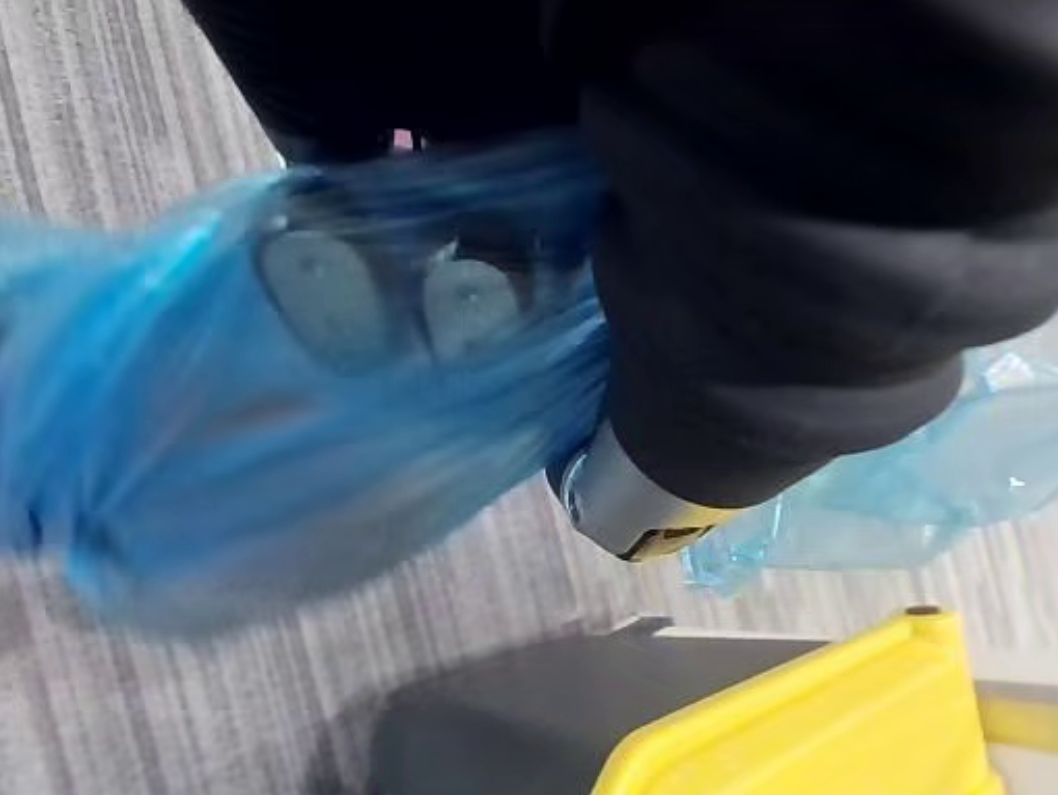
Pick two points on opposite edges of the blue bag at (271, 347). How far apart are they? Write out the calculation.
Actual size ≈ 6.1 cm
Endpoints: (249, 177), (306, 603)
Apparent size = √((306 − 249)² + (603 − 177)²) = 430 px
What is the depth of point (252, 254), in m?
0.09
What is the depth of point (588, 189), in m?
0.08
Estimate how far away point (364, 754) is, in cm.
57.7
